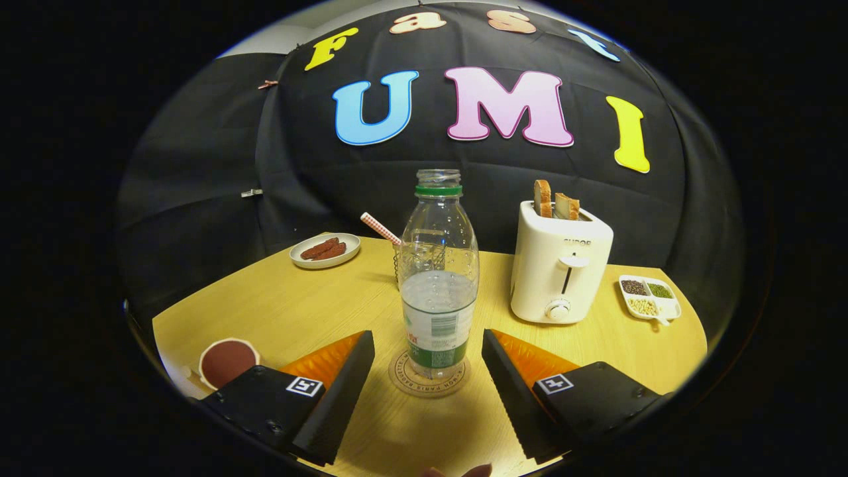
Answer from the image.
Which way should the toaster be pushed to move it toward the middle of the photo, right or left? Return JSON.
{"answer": "left"}

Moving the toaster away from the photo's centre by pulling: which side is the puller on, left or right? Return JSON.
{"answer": "right"}

